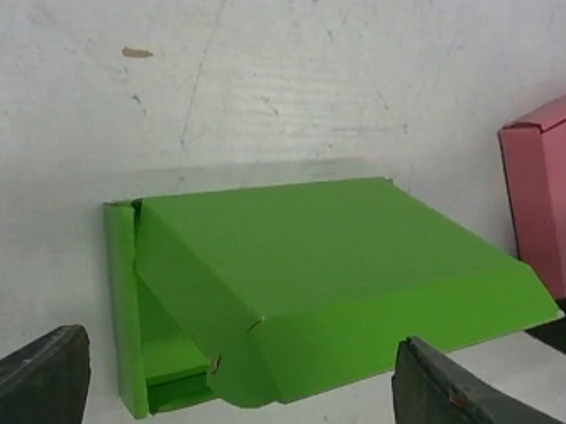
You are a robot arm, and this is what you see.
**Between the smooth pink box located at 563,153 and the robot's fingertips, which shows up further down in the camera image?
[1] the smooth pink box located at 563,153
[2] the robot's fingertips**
2

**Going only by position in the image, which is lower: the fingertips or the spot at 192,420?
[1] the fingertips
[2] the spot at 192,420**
2

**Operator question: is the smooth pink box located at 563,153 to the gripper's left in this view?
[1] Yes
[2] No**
2

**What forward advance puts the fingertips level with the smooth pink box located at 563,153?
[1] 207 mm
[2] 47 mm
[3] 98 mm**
1

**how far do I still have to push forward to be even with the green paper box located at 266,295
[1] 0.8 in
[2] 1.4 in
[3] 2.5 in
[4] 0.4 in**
2

